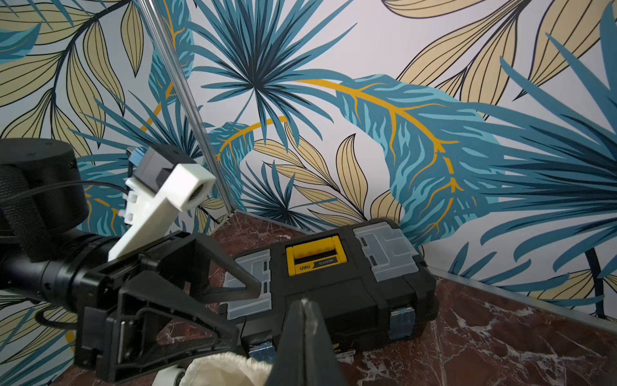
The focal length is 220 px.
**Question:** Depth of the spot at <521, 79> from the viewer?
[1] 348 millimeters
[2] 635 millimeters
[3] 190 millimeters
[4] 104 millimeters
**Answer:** 1

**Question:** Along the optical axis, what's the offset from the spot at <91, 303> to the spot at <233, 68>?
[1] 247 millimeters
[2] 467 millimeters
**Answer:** 2

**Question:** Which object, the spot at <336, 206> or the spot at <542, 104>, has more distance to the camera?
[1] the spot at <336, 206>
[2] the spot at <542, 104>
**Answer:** 1

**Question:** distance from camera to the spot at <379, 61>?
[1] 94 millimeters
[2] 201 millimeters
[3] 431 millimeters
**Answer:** 3

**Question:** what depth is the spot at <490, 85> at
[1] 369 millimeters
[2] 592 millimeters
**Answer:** 1

